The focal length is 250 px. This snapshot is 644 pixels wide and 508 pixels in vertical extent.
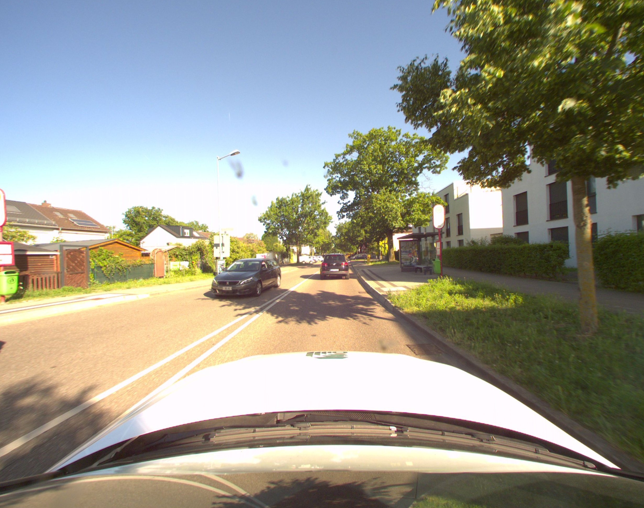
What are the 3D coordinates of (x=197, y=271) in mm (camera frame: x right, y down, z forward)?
(-9618, 1310, 19651)

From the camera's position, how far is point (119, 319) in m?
6.37

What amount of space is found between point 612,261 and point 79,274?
2012cm

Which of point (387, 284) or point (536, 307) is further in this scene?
point (387, 284)

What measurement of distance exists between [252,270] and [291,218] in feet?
105

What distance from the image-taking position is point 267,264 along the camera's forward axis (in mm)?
11765

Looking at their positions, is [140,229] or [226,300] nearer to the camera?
[226,300]

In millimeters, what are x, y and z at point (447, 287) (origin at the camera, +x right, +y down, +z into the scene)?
(4370, 1168, 8836)

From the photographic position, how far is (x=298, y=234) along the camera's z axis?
144ft

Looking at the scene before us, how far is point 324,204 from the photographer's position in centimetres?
4247

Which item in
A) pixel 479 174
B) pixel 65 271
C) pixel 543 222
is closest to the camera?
pixel 479 174

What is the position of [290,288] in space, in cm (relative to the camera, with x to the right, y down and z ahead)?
(-149, 160, 1208)

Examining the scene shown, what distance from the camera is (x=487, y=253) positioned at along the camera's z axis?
13877 millimetres

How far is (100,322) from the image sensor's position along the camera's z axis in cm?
600

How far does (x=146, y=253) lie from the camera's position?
18.7 metres

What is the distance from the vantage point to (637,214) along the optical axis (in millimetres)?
11545

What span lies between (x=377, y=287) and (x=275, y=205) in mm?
34606

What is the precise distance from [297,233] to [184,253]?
2499 cm

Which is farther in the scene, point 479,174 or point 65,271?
point 65,271

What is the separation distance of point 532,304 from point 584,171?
3594 millimetres

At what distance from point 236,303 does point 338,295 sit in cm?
373

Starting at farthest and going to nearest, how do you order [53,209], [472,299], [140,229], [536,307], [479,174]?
[140,229] > [53,209] > [472,299] > [536,307] > [479,174]

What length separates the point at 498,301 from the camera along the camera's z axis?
655 centimetres
